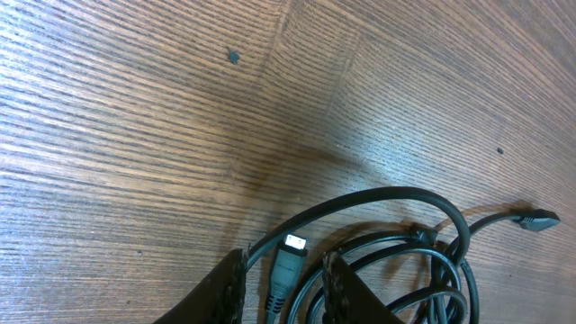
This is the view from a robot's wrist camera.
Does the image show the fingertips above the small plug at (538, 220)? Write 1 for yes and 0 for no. 0.
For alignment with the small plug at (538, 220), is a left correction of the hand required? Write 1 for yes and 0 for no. 0
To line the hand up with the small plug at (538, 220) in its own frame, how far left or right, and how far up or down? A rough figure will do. Move 8 inches right and 3 inches down.
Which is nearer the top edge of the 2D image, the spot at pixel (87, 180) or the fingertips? The spot at pixel (87, 180) is nearer the top of the 2D image than the fingertips.
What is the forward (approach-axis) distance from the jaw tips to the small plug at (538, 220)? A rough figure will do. Still 5 inches.
